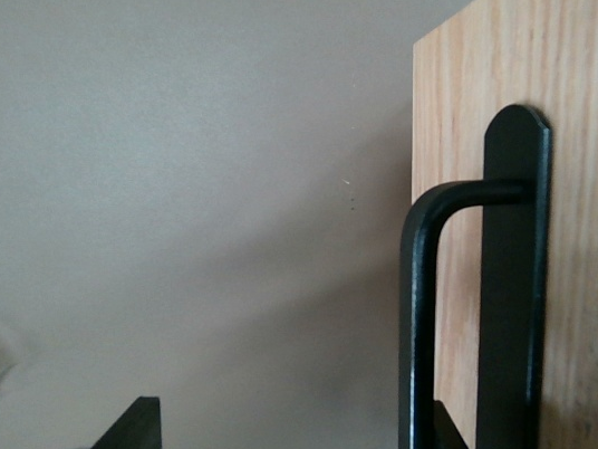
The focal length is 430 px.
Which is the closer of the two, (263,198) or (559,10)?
(559,10)

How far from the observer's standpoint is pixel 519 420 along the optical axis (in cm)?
12.9

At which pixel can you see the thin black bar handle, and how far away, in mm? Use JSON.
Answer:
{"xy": [416, 340], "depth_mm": 119}

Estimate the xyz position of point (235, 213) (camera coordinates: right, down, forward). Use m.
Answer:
(-0.051, -0.008, 0.358)

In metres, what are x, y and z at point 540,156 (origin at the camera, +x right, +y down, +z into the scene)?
(0.069, -0.019, 0.122)

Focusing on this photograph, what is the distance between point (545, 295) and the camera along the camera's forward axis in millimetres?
124

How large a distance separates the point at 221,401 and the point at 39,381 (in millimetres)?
149

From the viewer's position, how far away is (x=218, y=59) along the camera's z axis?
341 mm

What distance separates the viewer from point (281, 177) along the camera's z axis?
35.8 centimetres

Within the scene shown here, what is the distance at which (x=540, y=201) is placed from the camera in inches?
4.82

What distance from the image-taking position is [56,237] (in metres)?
0.345

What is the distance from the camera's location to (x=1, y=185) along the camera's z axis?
33.6cm

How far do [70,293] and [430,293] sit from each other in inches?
12.64

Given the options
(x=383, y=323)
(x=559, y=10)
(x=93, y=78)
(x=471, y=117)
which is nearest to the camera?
(x=559, y=10)

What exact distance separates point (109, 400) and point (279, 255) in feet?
0.622

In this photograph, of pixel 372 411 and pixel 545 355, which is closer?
pixel 545 355

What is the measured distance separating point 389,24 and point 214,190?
195mm

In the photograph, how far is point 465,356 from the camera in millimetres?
160
